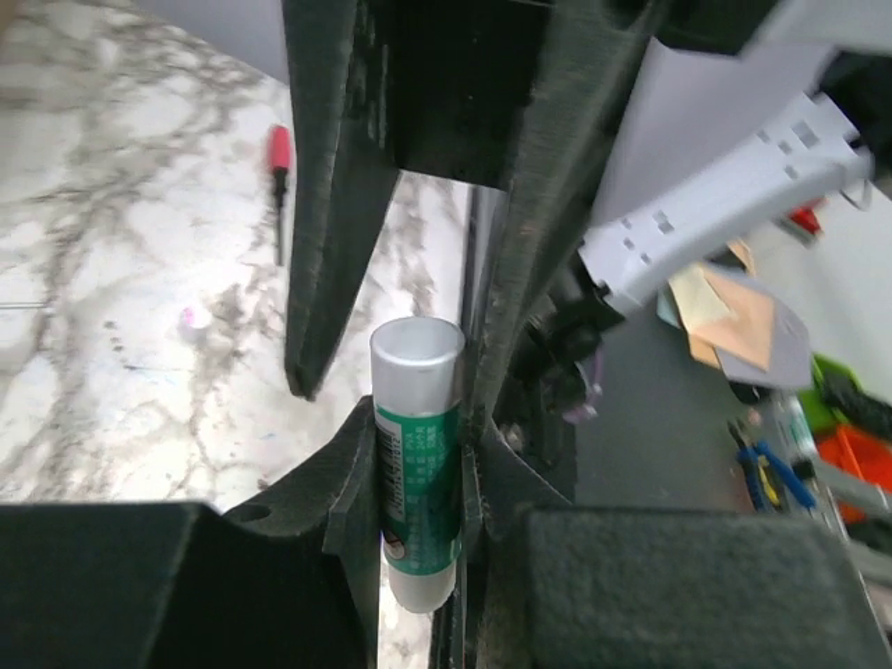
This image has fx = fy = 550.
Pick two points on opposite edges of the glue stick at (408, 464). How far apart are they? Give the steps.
Real size ≈ 1.4 cm
Opposite edges: (378, 464), (459, 464)
Size in the image = 459 - 378 = 81 px
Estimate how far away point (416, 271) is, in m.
0.570
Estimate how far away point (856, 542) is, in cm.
70.3
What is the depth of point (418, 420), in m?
0.107
